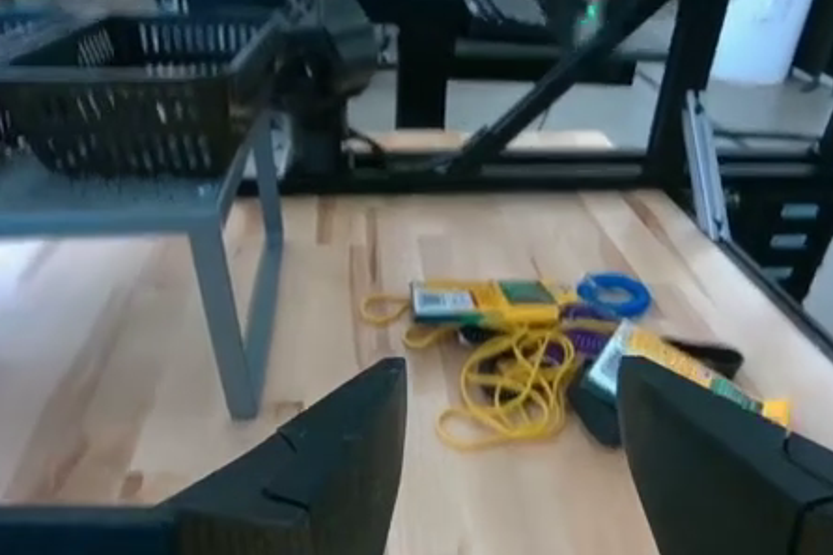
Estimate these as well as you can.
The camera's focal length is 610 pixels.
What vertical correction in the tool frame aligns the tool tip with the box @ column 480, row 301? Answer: Move the gripper 0.104 m down.
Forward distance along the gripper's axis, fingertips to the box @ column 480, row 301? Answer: Close to 0.284 m.
